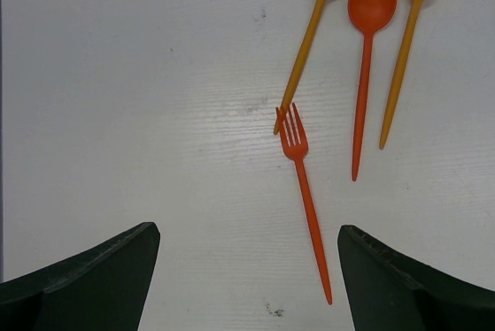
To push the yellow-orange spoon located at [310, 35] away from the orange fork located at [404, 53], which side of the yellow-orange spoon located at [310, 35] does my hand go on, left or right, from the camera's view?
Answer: Right
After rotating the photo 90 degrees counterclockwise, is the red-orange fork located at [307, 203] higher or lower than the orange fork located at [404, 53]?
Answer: Lower
